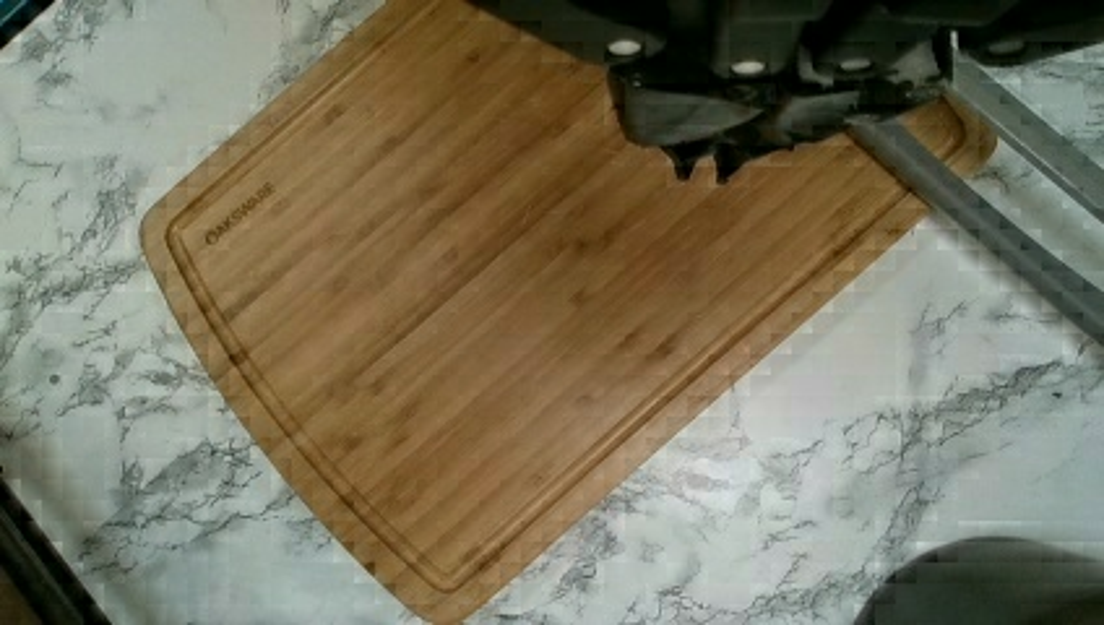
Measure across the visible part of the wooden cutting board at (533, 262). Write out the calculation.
Real size ~ 30.1 cm
Edge pixels: (342, 44), (678, 427)
Apparent size = sqrt((678 - 342)**2 + (427 - 44)**2) = 509 px
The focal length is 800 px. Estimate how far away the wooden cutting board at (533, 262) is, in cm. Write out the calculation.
Depth = focal length * real size / apparent size = 800 * 30.1 / 509 = 47.3 cm
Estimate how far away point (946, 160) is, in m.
0.422
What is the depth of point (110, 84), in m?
0.503
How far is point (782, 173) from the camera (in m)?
0.433
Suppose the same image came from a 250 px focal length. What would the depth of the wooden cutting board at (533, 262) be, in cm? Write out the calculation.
Depth = focal length * real size / apparent size = 250 * 30.1 / 509 = 14.8 cm
